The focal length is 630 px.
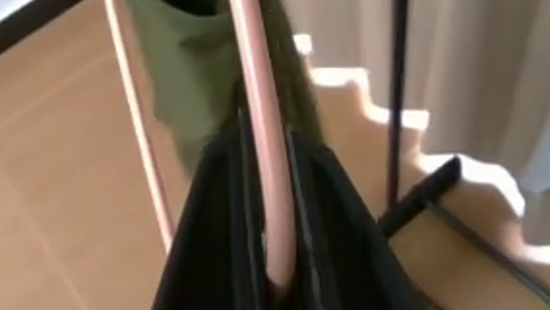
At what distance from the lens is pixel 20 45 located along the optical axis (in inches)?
71.31

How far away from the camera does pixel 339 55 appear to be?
1.347 metres

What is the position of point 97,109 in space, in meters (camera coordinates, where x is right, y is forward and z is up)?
(-0.462, 1.599, 0.117)

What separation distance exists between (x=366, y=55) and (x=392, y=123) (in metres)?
0.316

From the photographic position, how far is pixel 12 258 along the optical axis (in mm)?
1382

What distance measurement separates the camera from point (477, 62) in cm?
104.5

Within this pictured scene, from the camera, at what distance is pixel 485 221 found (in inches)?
47.73

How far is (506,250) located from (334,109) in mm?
469

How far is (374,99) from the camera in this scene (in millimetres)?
1372

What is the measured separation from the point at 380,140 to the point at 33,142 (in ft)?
2.884

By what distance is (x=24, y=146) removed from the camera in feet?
5.178

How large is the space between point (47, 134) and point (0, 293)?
1.450 ft

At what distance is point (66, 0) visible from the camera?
1.893 meters

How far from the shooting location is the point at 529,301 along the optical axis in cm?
112.4

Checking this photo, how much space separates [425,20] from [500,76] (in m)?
0.154

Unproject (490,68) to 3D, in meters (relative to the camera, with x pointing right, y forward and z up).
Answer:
(0.347, 1.053, 0.138)

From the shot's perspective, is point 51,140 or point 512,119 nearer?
point 512,119

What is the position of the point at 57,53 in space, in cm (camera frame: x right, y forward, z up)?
(-62.5, 175.3, 29.0)

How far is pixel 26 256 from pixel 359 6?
35.59 inches
